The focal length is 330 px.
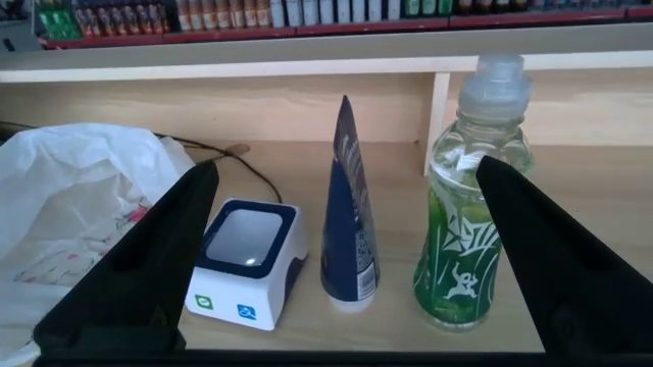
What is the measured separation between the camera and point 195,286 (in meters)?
0.301

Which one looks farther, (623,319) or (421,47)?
(421,47)

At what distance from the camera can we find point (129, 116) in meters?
0.656

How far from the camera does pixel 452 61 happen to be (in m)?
0.390

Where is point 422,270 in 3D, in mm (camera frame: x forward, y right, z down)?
(298, 87, 78)

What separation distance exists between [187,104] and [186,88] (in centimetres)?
3.2

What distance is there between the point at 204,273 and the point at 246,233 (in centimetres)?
5.3

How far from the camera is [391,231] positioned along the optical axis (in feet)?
1.333

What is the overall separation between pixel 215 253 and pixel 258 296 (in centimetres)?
6.1

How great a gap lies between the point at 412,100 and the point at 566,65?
21.0cm

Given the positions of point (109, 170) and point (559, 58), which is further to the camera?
point (109, 170)

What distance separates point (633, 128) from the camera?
0.492m

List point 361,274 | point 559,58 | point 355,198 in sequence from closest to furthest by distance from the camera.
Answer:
point 355,198 < point 361,274 < point 559,58

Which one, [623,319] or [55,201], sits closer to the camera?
[623,319]

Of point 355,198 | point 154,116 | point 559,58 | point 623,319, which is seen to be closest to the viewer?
point 623,319

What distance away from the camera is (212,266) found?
0.301m

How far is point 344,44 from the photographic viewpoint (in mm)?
463

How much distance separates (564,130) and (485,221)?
0.395 metres

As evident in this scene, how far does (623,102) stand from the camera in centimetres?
47.1

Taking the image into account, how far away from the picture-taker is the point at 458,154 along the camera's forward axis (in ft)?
0.721

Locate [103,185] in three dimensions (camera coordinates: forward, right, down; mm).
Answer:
(500, -332, 3)

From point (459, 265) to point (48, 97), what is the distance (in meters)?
0.807

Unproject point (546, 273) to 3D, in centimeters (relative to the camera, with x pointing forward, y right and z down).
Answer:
(8.8, 5.8, 2.4)
